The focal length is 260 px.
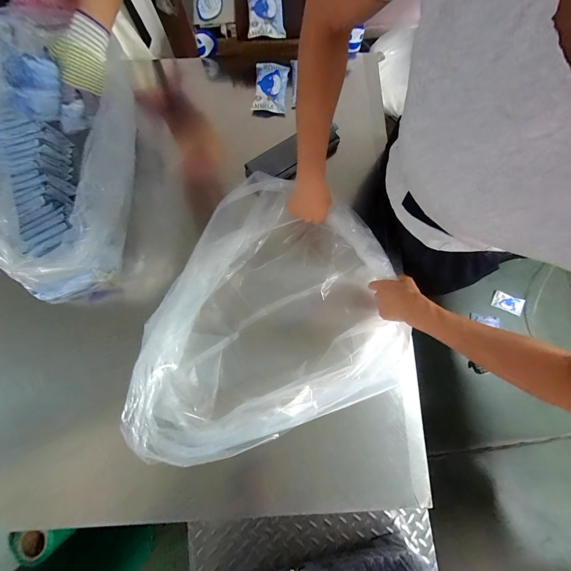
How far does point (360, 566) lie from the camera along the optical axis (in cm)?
65.5

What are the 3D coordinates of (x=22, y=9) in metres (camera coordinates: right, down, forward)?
(-0.556, -0.582, 0.556)

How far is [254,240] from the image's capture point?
58.7 cm

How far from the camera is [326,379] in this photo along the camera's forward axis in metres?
0.532

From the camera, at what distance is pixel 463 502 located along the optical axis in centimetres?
124.2

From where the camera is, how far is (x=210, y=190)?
3.669ft

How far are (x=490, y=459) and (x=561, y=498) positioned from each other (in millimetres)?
364

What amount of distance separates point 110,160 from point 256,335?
0.456 meters

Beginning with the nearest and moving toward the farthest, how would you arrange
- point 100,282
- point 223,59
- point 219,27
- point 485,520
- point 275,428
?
1. point 275,428
2. point 100,282
3. point 219,27
4. point 223,59
5. point 485,520

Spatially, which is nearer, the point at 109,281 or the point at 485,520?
the point at 109,281

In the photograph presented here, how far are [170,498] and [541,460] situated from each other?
163.9cm

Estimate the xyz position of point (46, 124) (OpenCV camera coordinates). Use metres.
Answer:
(-0.535, -0.361, 0.590)

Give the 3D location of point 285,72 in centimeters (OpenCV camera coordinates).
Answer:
(-0.1, -55.8, 69.0)

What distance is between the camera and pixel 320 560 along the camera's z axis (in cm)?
70.0

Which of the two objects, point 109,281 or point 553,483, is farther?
point 553,483

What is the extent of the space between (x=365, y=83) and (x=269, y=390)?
879mm

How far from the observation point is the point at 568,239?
0.641 feet

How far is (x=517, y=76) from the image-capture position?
15.5 centimetres

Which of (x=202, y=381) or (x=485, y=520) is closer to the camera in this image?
(x=202, y=381)

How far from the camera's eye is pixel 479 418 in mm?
1375

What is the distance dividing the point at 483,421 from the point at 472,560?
591 mm

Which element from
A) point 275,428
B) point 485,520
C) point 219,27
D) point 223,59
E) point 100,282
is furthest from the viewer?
point 485,520

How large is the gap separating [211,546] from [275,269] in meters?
0.778
